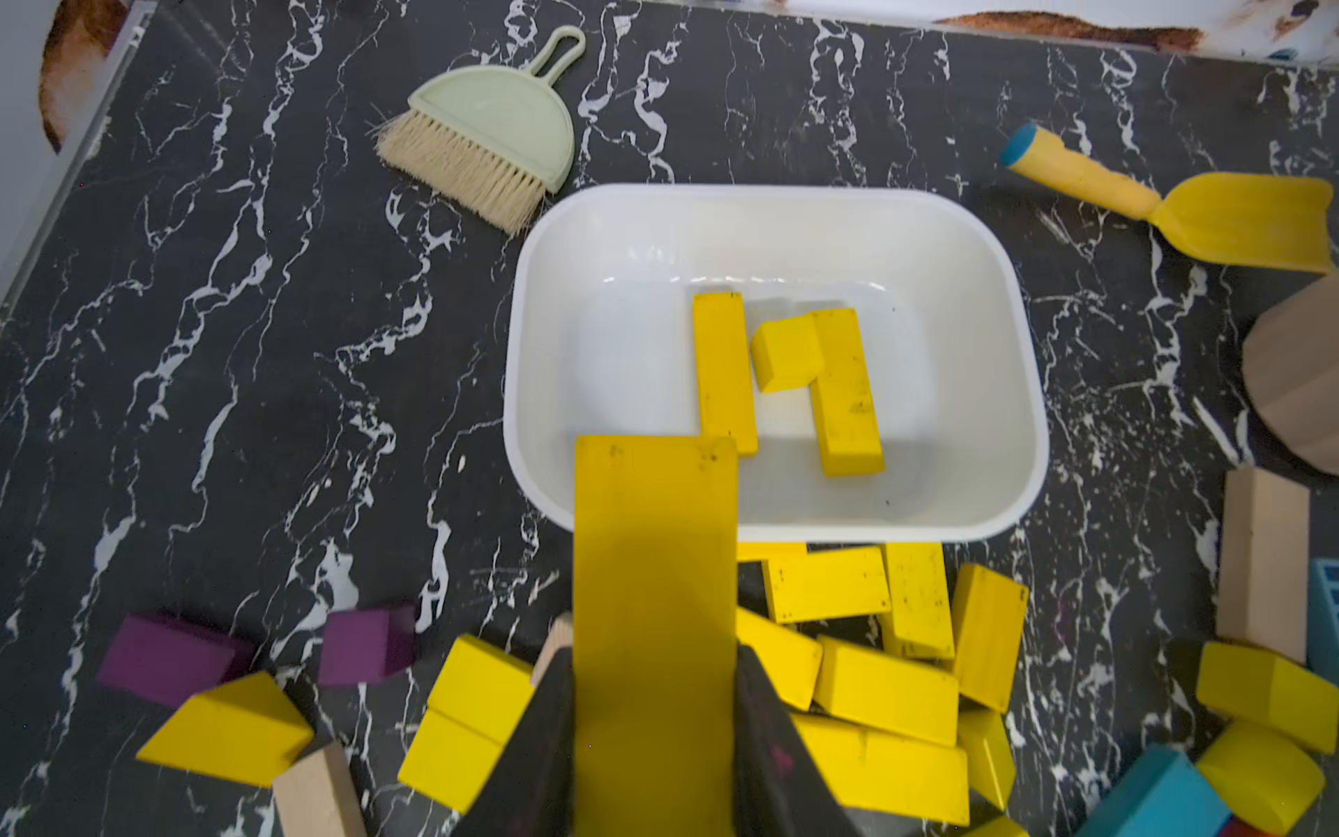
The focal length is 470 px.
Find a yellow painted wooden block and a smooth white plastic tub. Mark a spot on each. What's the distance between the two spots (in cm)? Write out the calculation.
Yellow painted wooden block: at (820, 585), depth ≈ 23.7 cm
Smooth white plastic tub: at (895, 254), depth ≈ 26.3 cm
Offset in the image plane ≈ 17.3 cm
Depth offset = 26.3 - 23.7 = 2.6 cm
Straight-line distance = √(offset in the image plane² + depth offset²) = √(17.3² + 2.6²) = 17.5 cm
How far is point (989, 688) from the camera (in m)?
0.227
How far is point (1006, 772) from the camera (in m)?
0.216
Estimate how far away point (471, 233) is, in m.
0.304
